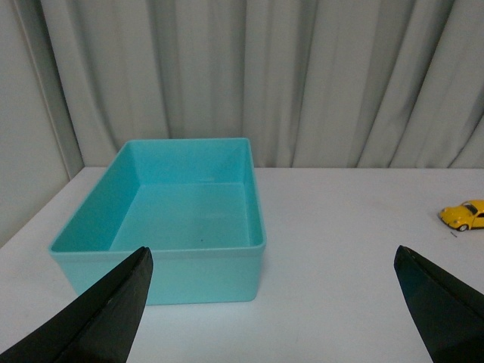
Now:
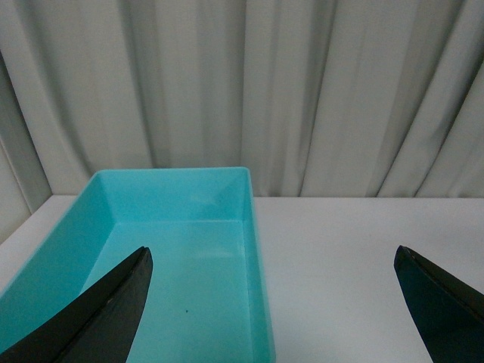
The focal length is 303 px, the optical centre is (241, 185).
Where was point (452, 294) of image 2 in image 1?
on the gripper
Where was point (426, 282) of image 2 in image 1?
on the gripper
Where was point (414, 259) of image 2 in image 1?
on the gripper
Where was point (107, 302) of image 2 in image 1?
on the gripper
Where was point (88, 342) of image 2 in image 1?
on the gripper
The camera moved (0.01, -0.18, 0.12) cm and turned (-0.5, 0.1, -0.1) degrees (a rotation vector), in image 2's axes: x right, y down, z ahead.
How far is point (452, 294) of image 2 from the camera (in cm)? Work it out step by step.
Match in image 1: it moves with the camera, so can't triangulate
Estimated depth ≈ 7.6 cm
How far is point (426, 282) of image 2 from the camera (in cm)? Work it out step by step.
Match in image 1: it moves with the camera, so can't triangulate
Estimated depth ≈ 8.5 cm
